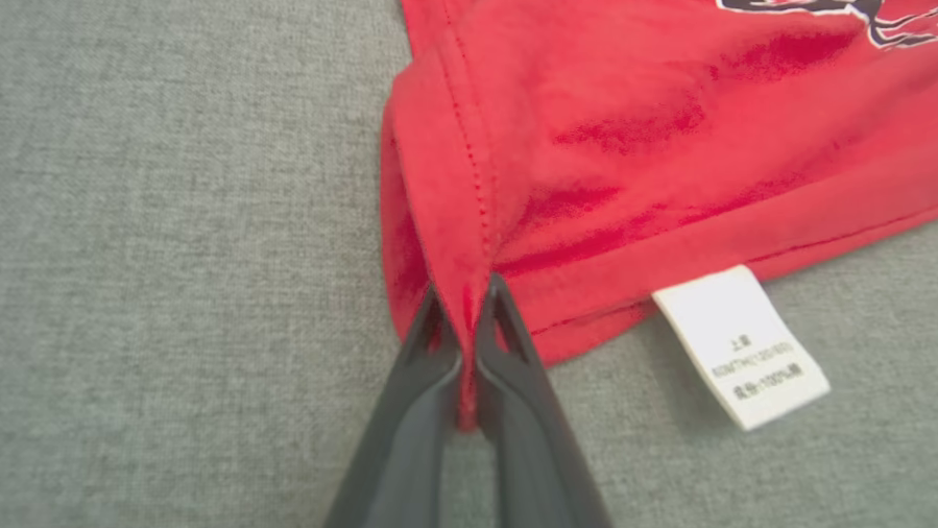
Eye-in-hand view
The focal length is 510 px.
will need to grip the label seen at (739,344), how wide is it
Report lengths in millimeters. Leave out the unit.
35

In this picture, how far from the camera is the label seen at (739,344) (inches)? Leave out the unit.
4.3

